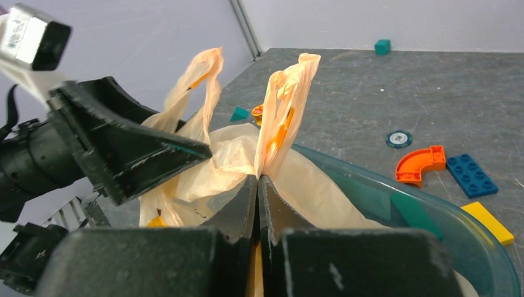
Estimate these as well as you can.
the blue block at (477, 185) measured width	4 centimeters.
